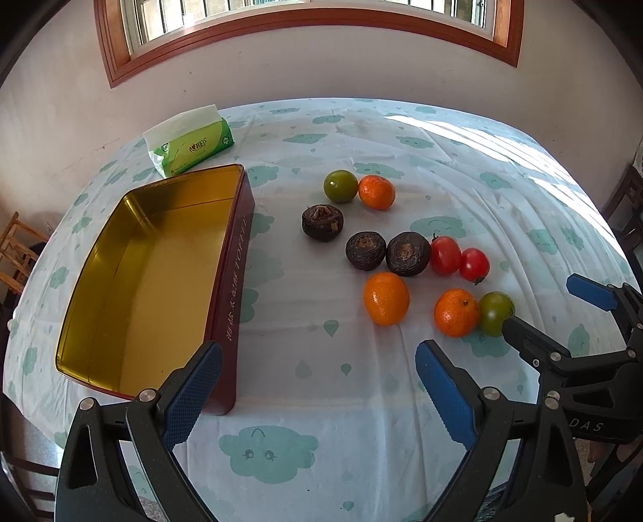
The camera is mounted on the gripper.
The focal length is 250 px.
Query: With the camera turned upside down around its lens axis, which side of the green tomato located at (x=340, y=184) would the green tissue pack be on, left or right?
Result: Right.
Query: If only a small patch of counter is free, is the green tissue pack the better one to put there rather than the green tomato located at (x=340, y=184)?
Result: No.
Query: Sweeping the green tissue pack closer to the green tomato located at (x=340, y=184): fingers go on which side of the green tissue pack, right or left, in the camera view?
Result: Left.
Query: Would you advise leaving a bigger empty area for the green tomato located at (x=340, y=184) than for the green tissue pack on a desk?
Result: No.
